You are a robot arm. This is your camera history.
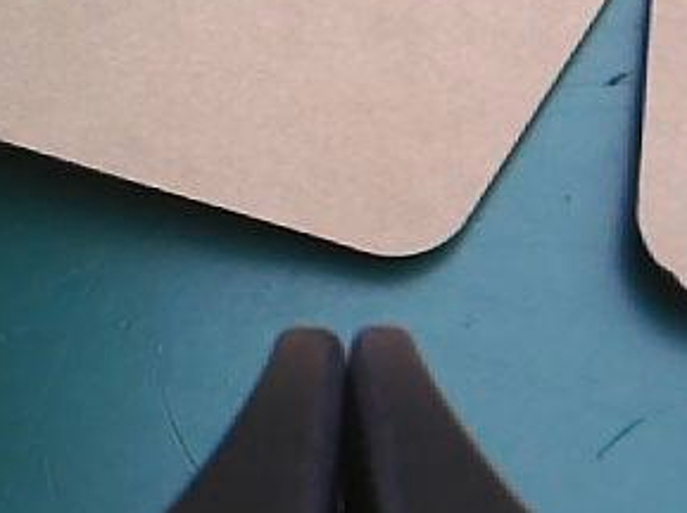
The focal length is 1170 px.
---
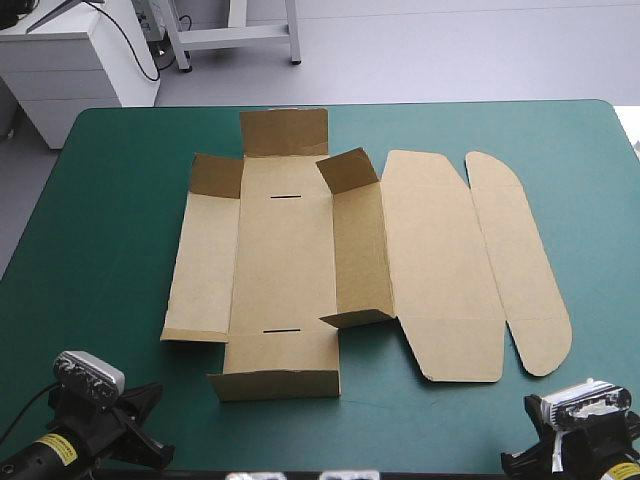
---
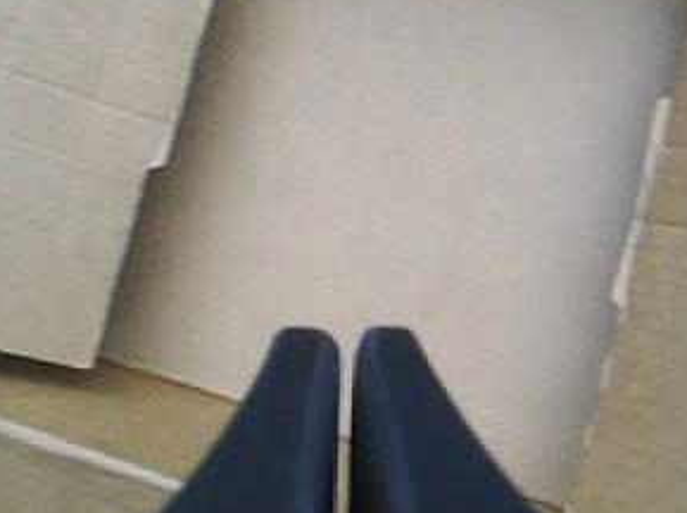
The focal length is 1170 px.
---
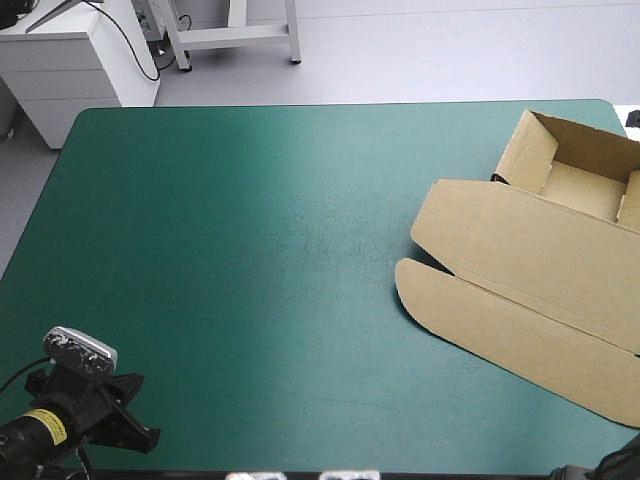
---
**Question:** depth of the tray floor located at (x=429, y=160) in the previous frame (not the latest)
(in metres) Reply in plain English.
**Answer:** 0.374m.

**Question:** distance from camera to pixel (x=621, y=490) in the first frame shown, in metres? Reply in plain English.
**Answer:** Somewhere near 0.230m.

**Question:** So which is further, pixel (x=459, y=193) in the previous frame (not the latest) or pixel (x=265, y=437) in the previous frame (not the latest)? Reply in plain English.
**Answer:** Pixel (x=459, y=193) in the previous frame (not the latest) is further.

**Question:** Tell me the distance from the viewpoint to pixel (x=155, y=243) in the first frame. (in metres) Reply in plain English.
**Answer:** That's 0.248m.

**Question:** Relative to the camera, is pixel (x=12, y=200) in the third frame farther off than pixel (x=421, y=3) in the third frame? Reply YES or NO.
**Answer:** NO

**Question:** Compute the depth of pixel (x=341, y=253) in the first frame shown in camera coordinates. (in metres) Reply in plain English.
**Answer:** It's about 0.247m away.

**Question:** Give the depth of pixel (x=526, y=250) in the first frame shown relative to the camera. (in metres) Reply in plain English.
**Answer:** I'd say 0.247m.

